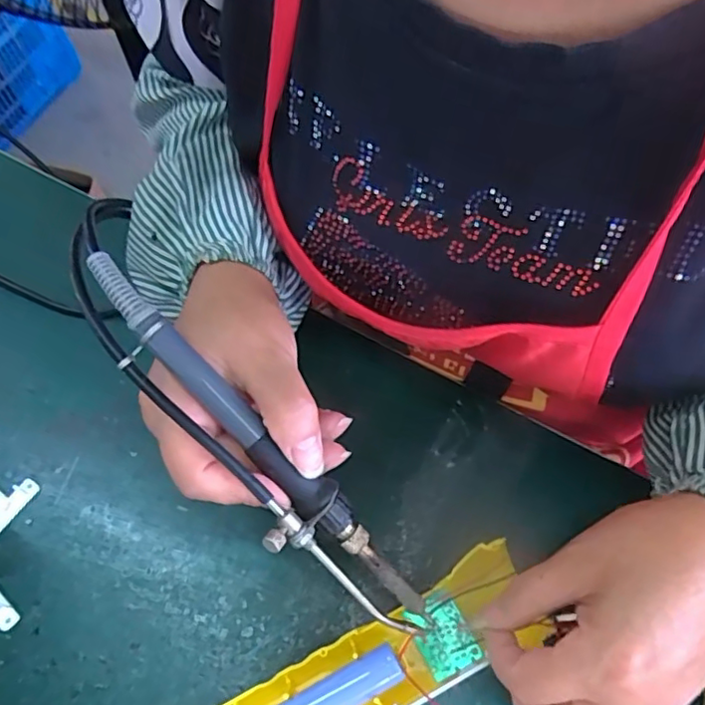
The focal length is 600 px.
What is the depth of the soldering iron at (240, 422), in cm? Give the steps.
Edge pixels: (96, 200), (416, 634)
Physical size parallel to the image plane ≈ 22.1 cm
Apparent size = sqrt((416 - 96)^2 + (634 - 200)^2) = 539 px
Depth = focal length * physical size / apparent size = 600 * 22.1 / 539 = 24.6 cm
